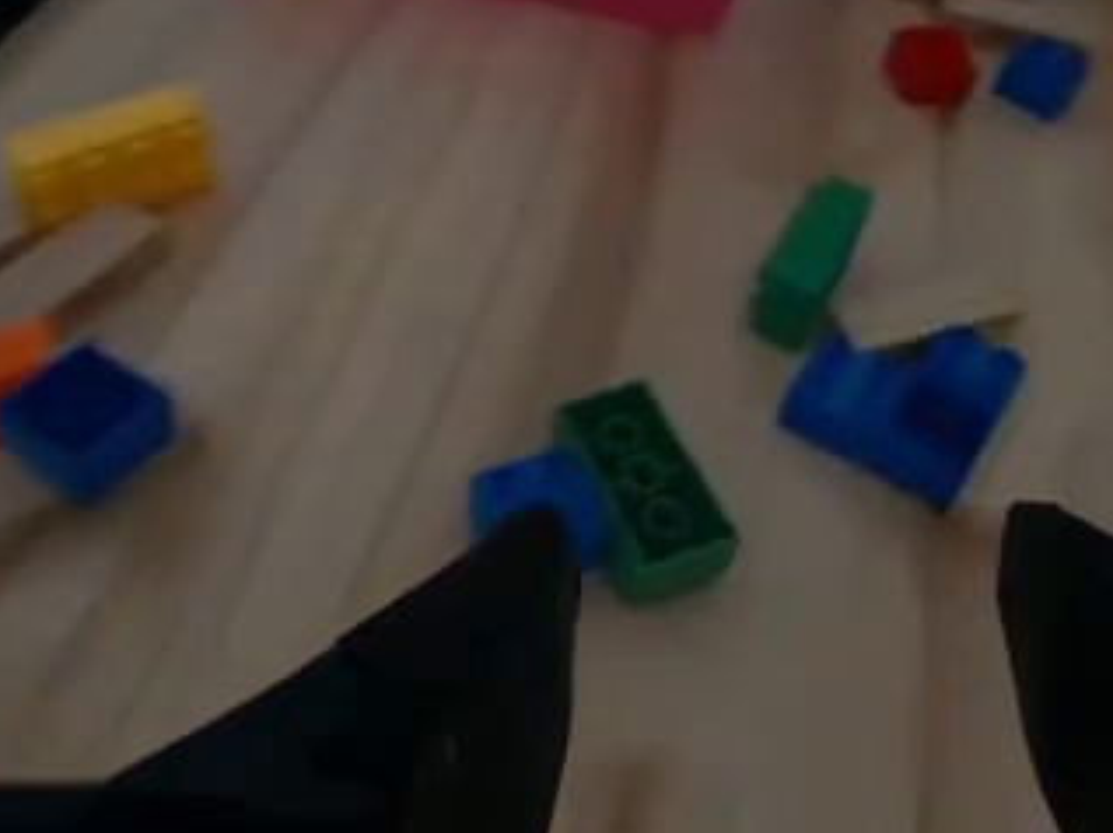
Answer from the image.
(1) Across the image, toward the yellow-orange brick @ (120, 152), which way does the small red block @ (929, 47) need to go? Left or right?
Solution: left
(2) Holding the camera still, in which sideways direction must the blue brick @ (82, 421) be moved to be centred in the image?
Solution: right
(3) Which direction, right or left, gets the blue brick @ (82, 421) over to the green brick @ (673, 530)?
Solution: right
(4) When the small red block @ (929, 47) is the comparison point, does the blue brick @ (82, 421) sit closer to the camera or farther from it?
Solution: closer
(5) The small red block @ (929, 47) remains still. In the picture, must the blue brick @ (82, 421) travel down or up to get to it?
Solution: up
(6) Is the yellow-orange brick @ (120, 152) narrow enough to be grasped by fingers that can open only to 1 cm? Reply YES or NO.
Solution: NO
